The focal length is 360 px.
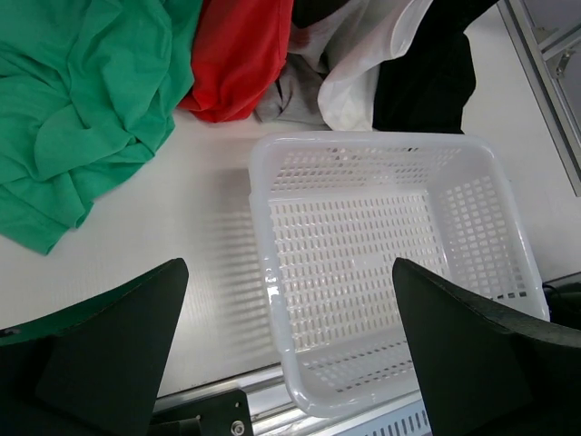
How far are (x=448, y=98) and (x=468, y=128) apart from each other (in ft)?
0.221

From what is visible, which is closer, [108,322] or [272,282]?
[108,322]

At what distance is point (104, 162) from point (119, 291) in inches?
11.85

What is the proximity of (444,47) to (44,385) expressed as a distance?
0.502 meters

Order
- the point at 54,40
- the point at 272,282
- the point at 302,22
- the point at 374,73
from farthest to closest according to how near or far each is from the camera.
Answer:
the point at 374,73 → the point at 302,22 → the point at 54,40 → the point at 272,282

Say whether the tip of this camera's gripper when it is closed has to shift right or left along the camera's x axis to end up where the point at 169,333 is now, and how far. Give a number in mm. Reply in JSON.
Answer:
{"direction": "left", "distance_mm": 43}

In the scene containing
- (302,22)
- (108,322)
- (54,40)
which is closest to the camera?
(108,322)

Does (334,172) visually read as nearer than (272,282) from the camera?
No

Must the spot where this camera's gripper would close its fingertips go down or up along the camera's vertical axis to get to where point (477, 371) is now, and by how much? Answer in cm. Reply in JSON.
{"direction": "down", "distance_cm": 1.7}

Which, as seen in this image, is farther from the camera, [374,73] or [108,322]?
[374,73]

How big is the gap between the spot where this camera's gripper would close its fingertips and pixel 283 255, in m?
0.276

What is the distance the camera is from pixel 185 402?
0.347 metres

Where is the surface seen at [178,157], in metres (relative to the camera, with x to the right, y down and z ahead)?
(-0.133, -0.077, 0.414)

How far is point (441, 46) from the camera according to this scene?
1.414 feet

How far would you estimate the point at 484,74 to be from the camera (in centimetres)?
67.5

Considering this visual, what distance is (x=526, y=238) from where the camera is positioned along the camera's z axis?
44.7 cm

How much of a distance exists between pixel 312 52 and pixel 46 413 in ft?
1.361

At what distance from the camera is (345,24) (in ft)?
1.260

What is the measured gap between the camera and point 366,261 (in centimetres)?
46.7

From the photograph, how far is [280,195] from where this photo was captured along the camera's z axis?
17.25 inches

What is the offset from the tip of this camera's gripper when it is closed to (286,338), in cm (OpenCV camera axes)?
(-0.3, 8.0, 15.2)

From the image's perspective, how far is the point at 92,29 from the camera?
0.331 meters

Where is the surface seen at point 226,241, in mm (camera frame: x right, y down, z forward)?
(-76, 20, 410)

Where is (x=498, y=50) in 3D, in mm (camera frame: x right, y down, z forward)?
(420, -352, 716)

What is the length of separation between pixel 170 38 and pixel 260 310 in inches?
11.66

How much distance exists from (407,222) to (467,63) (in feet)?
1.118

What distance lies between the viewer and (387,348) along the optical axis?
17.23 inches
